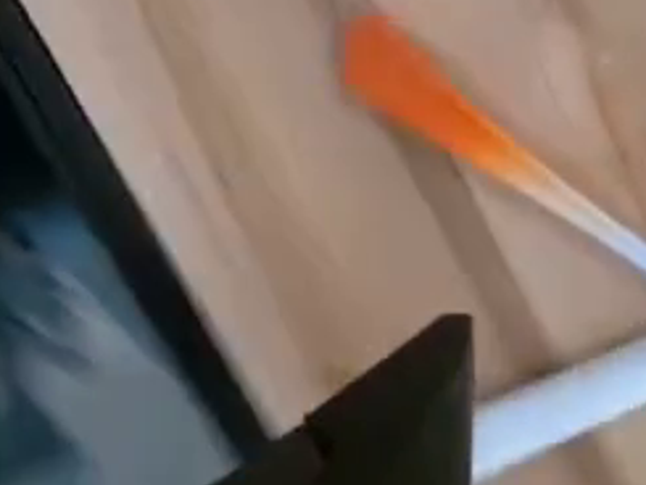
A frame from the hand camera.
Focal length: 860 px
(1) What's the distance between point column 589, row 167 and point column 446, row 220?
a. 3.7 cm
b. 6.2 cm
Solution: a
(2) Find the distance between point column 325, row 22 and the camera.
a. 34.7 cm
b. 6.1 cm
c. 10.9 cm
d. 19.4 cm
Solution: d
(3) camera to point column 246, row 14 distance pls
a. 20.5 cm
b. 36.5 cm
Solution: a
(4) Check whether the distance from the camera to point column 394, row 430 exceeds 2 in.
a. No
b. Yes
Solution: b
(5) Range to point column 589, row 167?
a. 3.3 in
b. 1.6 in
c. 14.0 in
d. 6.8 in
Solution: d
